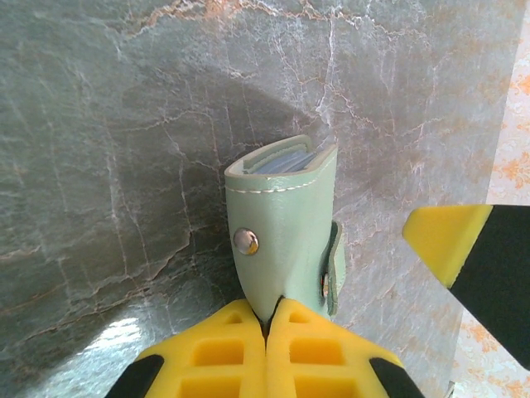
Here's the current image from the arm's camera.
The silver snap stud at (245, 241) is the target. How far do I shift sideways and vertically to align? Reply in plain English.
The end effector points straight at the silver snap stud at (245, 241) after shifting 0.5 centimeters left and 2.7 centimeters up.
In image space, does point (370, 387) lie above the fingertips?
No.
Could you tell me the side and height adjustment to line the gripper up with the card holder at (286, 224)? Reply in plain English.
Aiming the tool tip at the card holder at (286, 224) without moving forward requires 0.5 centimeters right and 3.1 centimeters up.
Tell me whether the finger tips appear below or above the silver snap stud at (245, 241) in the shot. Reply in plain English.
The finger tips appear below the silver snap stud at (245, 241) in the shot.
